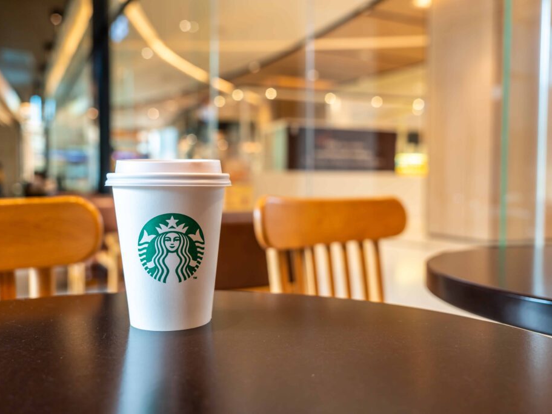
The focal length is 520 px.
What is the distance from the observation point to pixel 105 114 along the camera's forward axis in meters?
5.50

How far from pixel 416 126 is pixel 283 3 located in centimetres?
378

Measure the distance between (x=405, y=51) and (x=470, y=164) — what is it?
350 cm

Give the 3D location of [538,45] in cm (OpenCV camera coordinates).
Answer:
(180, -111, 351)

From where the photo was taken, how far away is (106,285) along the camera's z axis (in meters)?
4.12

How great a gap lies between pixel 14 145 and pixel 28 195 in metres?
2.57

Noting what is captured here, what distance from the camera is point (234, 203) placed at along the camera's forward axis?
16.2 feet

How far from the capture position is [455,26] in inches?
202

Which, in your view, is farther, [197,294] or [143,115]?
[143,115]

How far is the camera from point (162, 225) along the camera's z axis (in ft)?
1.68

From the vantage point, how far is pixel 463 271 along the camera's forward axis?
0.85 metres

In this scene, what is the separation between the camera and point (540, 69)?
3.56 meters

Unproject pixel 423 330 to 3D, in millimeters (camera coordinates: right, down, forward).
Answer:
(151, 126, 527)

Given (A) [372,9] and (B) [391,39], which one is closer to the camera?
(A) [372,9]

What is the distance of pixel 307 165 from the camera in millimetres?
6026

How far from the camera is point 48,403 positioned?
347mm

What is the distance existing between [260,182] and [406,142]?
115 inches

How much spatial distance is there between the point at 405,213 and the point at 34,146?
20.2 ft

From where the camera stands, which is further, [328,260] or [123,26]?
[123,26]

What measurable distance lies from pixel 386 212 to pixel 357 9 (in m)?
5.26

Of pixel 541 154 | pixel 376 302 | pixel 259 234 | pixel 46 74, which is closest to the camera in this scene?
pixel 376 302

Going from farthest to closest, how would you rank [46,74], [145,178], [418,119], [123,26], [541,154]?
[418,119]
[46,74]
[123,26]
[541,154]
[145,178]

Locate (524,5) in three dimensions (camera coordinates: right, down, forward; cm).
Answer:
(169, -137, 350)
